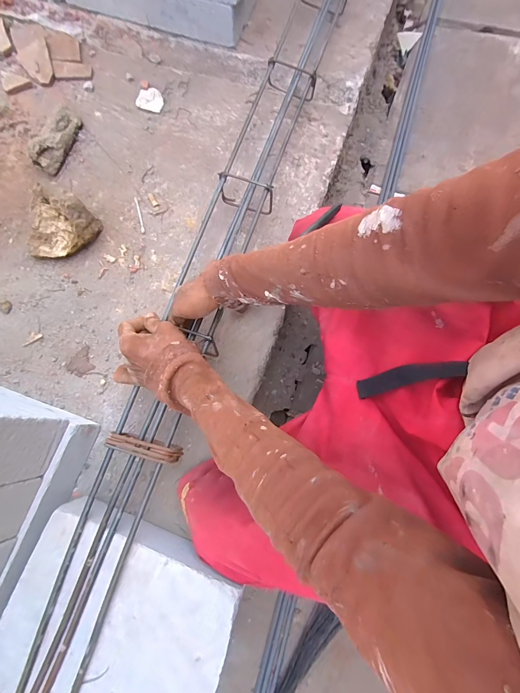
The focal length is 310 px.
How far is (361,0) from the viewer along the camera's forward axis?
0.706 m

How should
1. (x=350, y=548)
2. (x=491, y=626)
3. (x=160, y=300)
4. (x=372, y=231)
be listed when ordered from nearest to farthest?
(x=491, y=626) → (x=350, y=548) → (x=372, y=231) → (x=160, y=300)

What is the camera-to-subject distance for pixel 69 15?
71.6 centimetres

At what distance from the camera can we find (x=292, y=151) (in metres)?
0.619

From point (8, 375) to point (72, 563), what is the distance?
0.316 m

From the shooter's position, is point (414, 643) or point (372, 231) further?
point (372, 231)

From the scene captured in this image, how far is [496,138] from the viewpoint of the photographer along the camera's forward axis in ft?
2.629

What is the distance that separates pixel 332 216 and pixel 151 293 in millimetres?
324

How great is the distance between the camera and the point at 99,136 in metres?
0.635

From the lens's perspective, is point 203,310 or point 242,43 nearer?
point 203,310

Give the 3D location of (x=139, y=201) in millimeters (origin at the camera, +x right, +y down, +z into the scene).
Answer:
(-228, -276, 596)

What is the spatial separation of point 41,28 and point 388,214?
92.4cm

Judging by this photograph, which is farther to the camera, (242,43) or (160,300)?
(242,43)

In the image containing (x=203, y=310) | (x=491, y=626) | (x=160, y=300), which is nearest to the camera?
(x=491, y=626)

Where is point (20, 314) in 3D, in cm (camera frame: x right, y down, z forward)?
(-41.1, -5.5, 54.0)

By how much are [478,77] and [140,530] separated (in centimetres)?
135.3

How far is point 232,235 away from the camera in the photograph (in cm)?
49.6

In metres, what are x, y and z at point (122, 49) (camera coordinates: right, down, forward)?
(-0.304, -0.656, 0.693)

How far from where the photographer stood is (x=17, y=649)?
1.210ft

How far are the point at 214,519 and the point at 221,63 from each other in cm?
87.7

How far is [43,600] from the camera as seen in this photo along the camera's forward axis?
38.0 centimetres

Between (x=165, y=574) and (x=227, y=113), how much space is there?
800 mm

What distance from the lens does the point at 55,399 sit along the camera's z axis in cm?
50.7
